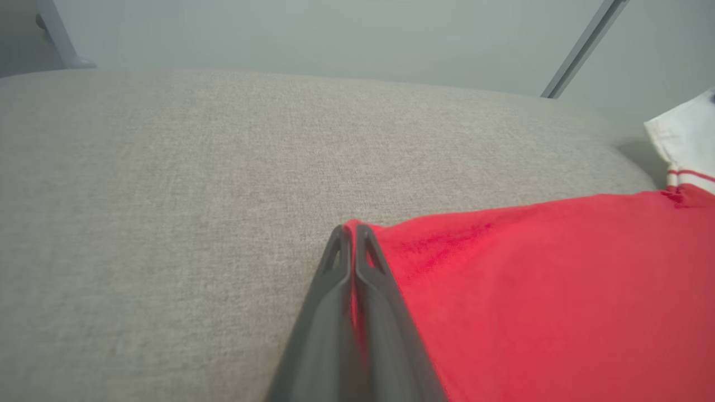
Input: Work out how far the spot at pixel <278, 271> is from the camera's viewpoint. Answer in cm.
Output: 11.9 cm.
Input: Which of the spot at pixel <85, 213> and the spot at pixel <505, 176> is at the front, depth-wise?
Output: That's the spot at pixel <85, 213>.
Input: From the camera's point of view, which is nearer: the spot at pixel <56, 325> or the spot at pixel <519, 127>?
Output: Looks like the spot at pixel <56, 325>.
Input: Give me the depth of the spot at pixel <190, 243>. Answer in cm.
Output: Roughly 12.1 cm.
Input: Give the 3D distance separating the spot at pixel <190, 243> and the spot at pixel <56, 325>. Answer in cm.
Output: I'd say 5.1 cm.
Input: Find the distance between the spot at pixel <135, 282> and the camera. Answer in cm.
Output: The spot at pixel <135, 282> sits about 10.6 cm away.
